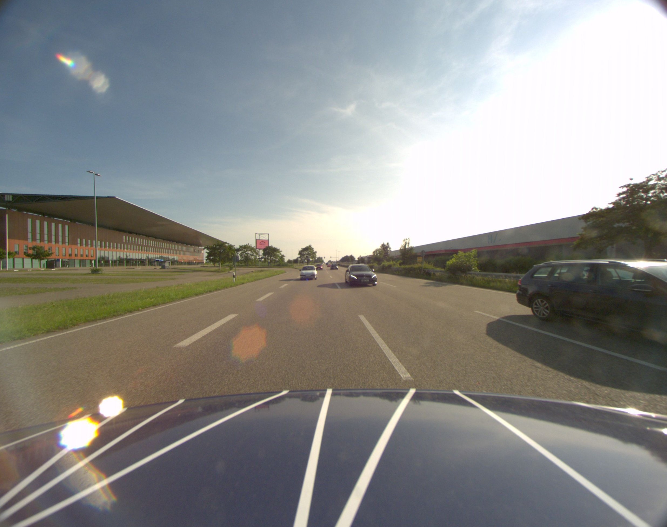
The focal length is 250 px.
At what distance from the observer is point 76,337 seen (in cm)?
608

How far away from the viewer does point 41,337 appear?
19.3 ft

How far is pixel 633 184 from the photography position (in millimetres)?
25800

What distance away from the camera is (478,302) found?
970 cm

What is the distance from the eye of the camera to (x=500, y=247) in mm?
57645

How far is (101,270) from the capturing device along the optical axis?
152 feet

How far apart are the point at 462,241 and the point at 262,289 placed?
71.2m

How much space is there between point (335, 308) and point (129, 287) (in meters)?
27.5

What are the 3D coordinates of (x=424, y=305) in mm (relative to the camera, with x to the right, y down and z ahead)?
(3422, 1583, 9281)

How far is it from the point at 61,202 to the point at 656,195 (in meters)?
120

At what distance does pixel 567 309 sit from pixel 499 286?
2016 mm

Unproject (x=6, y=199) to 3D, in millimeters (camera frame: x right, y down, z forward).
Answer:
(-91449, -17827, 67503)

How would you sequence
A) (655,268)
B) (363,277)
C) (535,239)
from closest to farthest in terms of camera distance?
(655,268), (363,277), (535,239)

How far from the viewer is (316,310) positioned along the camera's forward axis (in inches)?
347

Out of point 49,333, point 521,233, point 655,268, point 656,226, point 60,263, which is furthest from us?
point 60,263

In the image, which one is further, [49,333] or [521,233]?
[521,233]

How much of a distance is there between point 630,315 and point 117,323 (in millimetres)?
12512

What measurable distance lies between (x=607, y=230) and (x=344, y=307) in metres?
32.1

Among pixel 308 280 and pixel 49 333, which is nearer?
pixel 49 333

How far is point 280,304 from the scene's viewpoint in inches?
406

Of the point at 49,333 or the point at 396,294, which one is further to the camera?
the point at 396,294

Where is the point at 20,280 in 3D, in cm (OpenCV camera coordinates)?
(-3890, 218, 2989)

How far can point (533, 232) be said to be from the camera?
48448 millimetres
